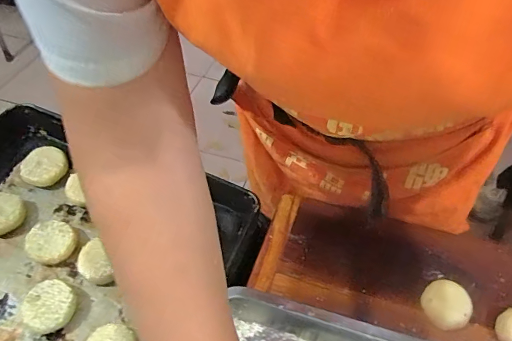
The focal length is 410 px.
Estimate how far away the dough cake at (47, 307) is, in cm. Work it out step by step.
Endpoints: (69, 285), (29, 329)
Real size ≈ 6.9 cm
Apparent size = √((69 - 29)² + (329 - 285)²) = 59 px
Distance from the camera = focal length · real size / apparent size = 410 · 6.9 / 59 = 47.9 cm
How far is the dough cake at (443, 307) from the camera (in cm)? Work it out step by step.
Endpoints: (420, 304), (472, 304)
Real size ≈ 6.2 cm
Apparent size = 472 - 420 = 52 px
Distance from the camera = focal length · real size / apparent size = 410 · 6.2 / 52 = 48.9 cm
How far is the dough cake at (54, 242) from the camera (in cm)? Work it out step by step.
Endpoints: (24, 242), (78, 242)
Real size ≈ 6.9 cm
Apparent size = 78 - 24 = 54 px
Distance from the camera = focal length · real size / apparent size = 410 · 6.9 / 54 = 52.4 cm
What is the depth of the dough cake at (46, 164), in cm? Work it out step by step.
Endpoints: (18, 166), (68, 166)
Real size ≈ 7.1 cm
Apparent size = 68 - 18 = 50 px
Distance from the camera = focal length · real size / apparent size = 410 · 7.1 / 50 = 58.2 cm
